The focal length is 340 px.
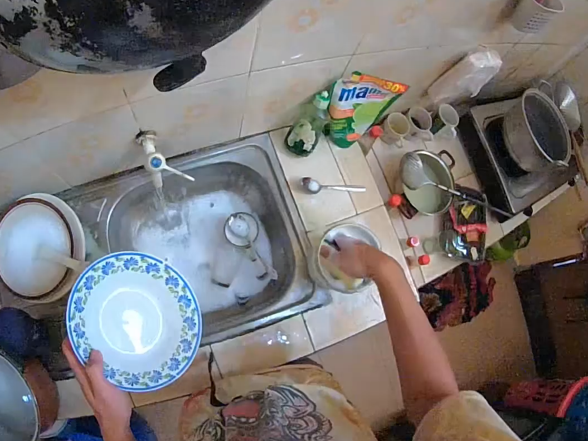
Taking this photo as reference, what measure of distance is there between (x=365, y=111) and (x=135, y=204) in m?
0.57

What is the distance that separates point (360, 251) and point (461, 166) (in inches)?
25.64

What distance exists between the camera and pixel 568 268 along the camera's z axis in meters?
1.70

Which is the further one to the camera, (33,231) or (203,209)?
(203,209)

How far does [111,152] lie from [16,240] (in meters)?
0.28

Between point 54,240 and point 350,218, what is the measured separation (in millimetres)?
630

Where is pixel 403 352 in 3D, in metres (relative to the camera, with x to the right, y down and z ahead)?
(0.171, 0.204, 0.484)

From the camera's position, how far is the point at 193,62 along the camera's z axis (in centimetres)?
32.8

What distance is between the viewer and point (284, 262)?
81.0cm

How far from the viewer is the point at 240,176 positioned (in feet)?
2.68

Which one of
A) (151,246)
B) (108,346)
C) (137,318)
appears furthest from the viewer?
(151,246)

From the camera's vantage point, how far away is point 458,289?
5.562 ft

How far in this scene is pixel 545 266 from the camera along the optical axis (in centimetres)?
174.6

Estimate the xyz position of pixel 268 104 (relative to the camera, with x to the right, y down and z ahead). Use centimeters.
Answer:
(-4.9, -23.1, 65.5)

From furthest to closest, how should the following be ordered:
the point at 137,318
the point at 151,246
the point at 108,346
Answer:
the point at 151,246
the point at 137,318
the point at 108,346

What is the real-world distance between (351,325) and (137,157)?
22.53 inches

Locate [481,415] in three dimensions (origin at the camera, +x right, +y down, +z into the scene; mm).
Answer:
(221, 226, 303)

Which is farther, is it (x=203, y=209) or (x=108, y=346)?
(x=203, y=209)

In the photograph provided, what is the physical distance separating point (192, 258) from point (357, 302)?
1.302ft

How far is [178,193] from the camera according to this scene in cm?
82.5

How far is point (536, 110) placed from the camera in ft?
2.79

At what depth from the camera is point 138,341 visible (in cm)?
43.5
